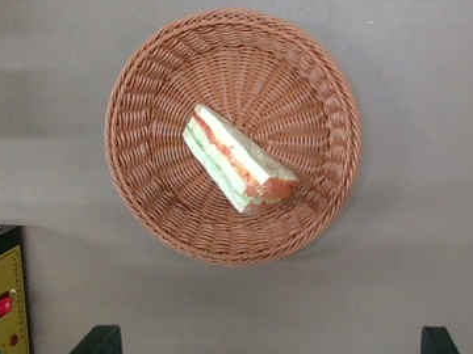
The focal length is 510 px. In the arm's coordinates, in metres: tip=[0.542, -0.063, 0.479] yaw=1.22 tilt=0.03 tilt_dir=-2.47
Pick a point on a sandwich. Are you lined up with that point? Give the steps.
Sandwich: pixel (238, 160)
Where the gripper would land: (311, 157)
Error right in the picture ≈ -0.075 m
Error up in the picture ≈ 0.008 m
Picture right, in the arm's axes = (cos(yaw), sin(yaw)) = (cos(1.22), sin(1.22)) = (0.344, 0.939)
Picture up, in the arm's axes = (-sin(yaw), cos(yaw)) = (-0.939, 0.344)
Move = error right × picture right + error up × picture up = -0.075 × (0.344, 0.939) + 0.008 × (-0.939, 0.344) = (-0.033, -0.068) m
Target = tip + move = (0.542, -0.063) + (-0.033, -0.068) = (0.509, -0.131) m
Length of the move = √((-0.033)² + (-0.068)²) = 0.076 m
Lined up (within 0.02 m)? 0.076 ≥ 0.02, so no
